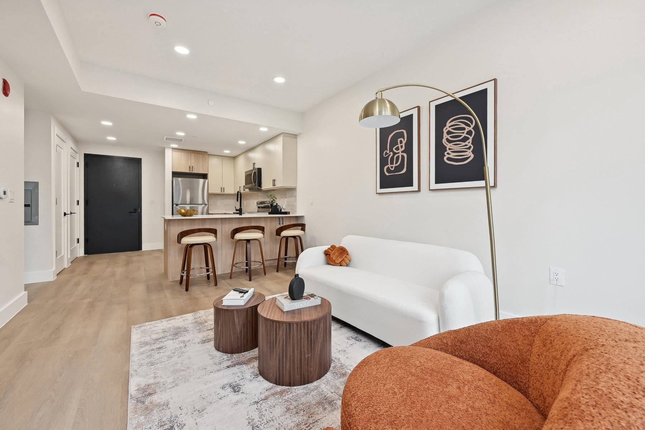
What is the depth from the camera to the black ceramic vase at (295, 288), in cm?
182.8
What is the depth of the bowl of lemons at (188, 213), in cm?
407.0
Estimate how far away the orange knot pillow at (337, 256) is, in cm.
309.2
